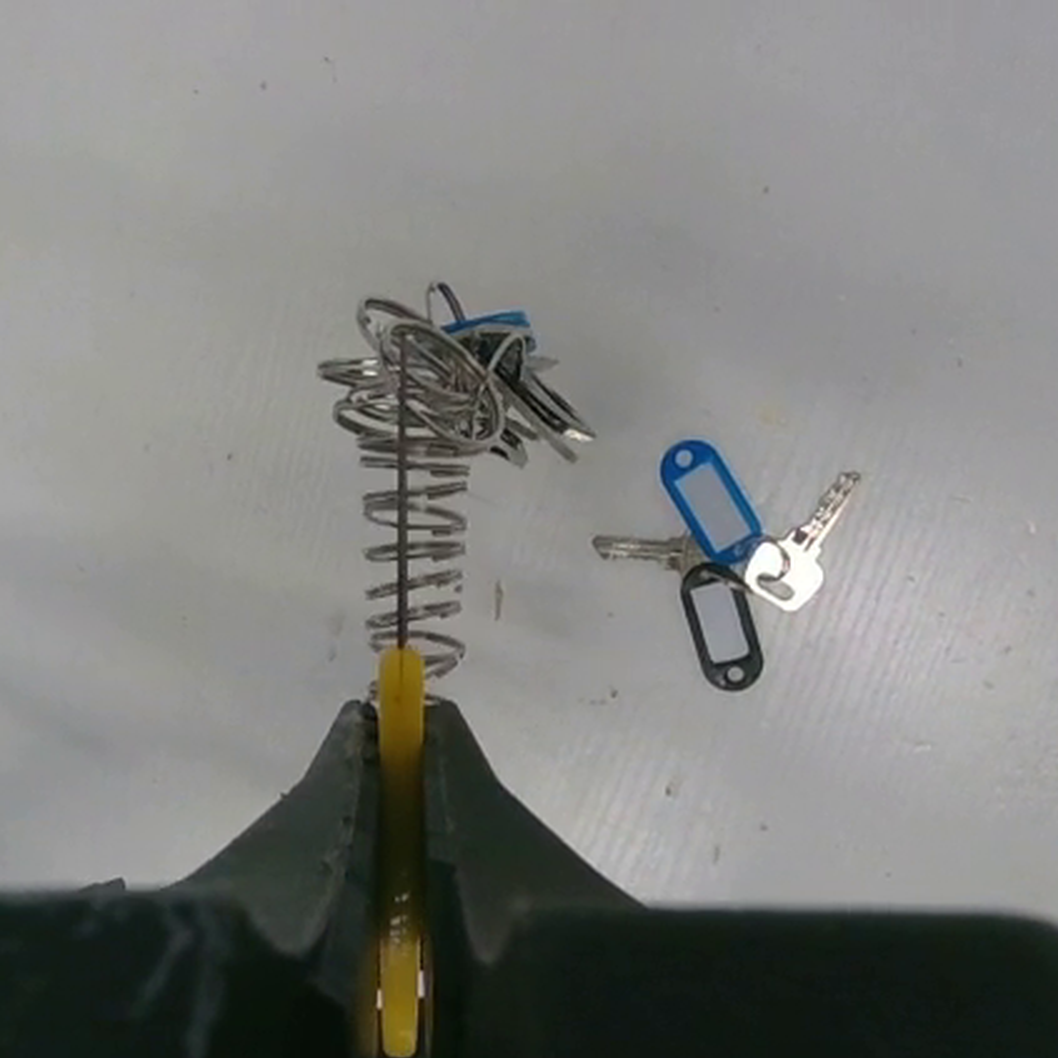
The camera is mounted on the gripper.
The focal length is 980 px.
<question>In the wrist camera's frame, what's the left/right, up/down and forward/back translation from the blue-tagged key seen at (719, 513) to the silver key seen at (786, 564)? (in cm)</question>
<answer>2.4 centimeters right, 1.8 centimeters down, 0.3 centimeters back</answer>
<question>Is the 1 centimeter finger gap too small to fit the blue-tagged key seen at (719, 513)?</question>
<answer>Yes</answer>
